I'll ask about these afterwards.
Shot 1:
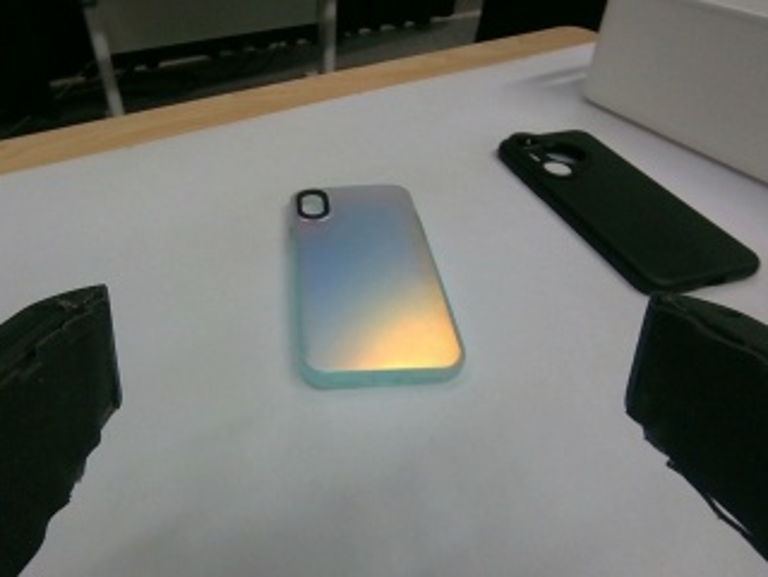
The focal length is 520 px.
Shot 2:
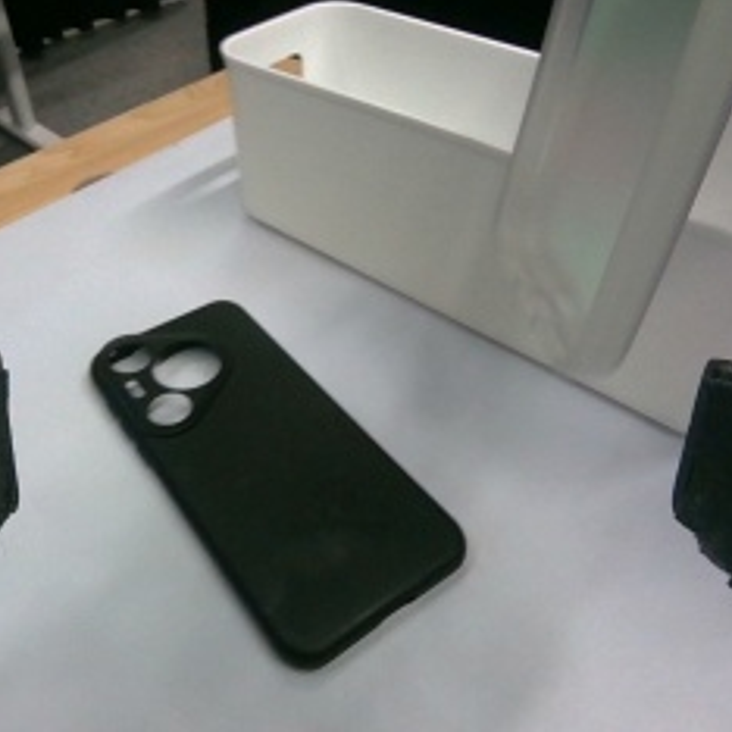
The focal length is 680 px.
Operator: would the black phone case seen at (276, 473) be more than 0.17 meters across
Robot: no
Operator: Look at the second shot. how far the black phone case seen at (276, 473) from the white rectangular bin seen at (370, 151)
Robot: 0.144 meters
